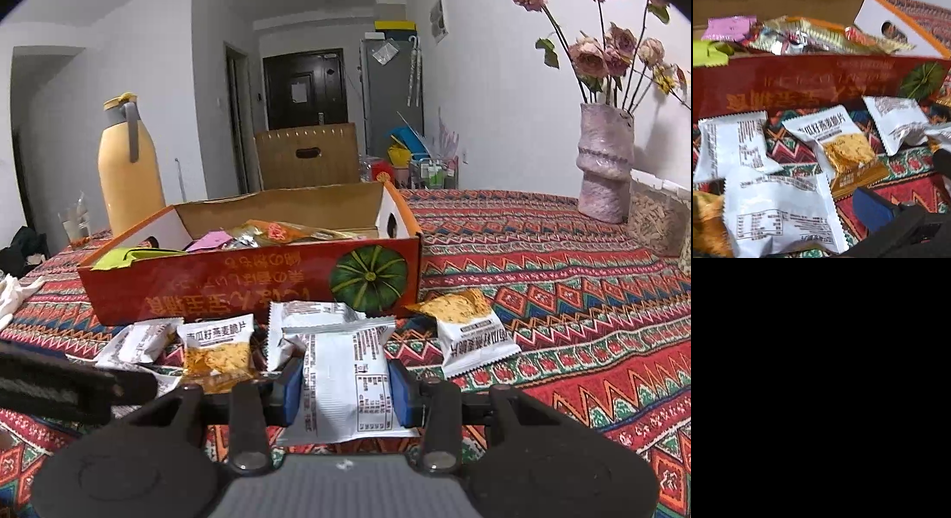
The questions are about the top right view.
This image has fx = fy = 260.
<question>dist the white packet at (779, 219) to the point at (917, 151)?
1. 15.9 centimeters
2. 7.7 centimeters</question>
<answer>1</answer>
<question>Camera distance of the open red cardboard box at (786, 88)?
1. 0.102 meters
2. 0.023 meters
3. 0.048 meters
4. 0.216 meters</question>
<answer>4</answer>
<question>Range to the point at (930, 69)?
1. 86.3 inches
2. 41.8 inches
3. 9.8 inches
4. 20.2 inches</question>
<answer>3</answer>
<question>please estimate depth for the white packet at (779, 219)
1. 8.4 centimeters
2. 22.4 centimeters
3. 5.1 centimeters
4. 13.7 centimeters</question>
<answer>4</answer>
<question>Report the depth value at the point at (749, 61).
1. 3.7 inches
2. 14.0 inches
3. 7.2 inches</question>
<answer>3</answer>
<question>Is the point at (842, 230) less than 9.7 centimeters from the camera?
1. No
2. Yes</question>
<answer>1</answer>
